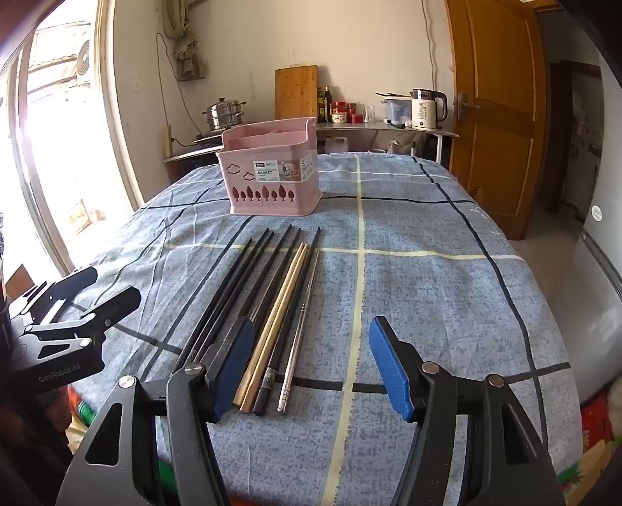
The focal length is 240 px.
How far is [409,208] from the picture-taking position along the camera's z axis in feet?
1.135

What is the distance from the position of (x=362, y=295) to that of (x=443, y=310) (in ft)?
0.256

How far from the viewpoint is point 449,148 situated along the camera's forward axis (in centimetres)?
116.8

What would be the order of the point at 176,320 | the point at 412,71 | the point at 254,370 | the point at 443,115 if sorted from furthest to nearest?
the point at 412,71 → the point at 443,115 → the point at 176,320 → the point at 254,370

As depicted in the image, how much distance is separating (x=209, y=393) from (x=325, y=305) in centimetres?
15.5

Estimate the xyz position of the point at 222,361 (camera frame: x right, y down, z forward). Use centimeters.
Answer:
(-3.1, 3.6, 7.8)

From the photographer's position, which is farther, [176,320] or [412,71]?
[412,71]

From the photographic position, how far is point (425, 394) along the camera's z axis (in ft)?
0.210

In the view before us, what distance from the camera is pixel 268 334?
19.1cm

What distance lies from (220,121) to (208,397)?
5.368 ft

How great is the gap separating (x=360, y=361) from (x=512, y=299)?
0.175 metres

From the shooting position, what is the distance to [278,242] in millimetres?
301

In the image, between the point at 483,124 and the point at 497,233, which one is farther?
the point at 483,124

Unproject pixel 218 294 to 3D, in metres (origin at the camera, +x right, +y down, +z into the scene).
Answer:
(-0.094, 0.035, 0.235)

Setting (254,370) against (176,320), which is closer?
(254,370)

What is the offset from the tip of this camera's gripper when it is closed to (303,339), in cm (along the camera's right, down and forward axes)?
(-0.6, 2.7, 5.6)

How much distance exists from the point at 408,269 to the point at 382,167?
0.382 metres

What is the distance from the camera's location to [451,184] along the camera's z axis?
41.2 centimetres

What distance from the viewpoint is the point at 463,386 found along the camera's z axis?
6.5 cm

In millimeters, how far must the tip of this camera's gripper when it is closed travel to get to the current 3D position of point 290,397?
62

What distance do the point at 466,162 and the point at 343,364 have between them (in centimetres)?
154.5

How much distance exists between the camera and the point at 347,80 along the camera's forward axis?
128.5 centimetres

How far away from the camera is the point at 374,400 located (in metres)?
0.138

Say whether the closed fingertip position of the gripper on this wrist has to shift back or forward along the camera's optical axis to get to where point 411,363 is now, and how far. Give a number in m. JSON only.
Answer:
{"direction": "back", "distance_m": 0.052}

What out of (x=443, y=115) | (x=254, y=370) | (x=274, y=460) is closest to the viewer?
(x=274, y=460)

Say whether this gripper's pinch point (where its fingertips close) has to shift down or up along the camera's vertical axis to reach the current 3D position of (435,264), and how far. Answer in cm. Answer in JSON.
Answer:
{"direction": "up", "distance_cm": 3.3}

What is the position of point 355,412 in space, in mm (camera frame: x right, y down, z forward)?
(30, 99, 133)
